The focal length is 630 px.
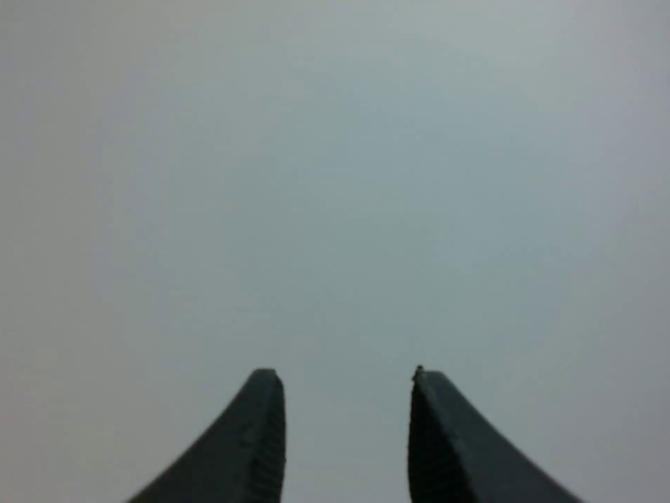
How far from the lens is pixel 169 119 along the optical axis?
13.57 inches

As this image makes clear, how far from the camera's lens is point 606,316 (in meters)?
0.37

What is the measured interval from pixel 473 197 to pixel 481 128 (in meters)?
0.04

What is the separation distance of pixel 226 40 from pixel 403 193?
0.13 meters

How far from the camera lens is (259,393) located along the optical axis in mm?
103

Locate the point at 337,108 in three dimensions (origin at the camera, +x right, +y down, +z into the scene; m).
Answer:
(0.001, -0.080, 0.354)

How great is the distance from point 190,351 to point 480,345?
0.16m

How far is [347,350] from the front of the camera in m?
0.35

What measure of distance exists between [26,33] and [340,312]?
224 millimetres

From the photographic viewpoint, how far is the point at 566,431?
35.9 cm

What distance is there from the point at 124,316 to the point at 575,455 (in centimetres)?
26.3

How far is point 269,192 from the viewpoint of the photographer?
0.35 metres

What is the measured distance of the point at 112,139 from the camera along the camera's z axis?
341 mm

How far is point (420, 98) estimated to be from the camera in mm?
360

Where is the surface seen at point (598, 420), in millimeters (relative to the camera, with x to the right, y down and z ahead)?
(151, 97, 361)

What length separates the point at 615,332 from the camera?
1.200 feet

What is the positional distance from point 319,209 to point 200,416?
0.423 ft

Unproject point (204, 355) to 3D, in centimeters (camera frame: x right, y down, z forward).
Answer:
(-7.1, 5.6, 34.1)
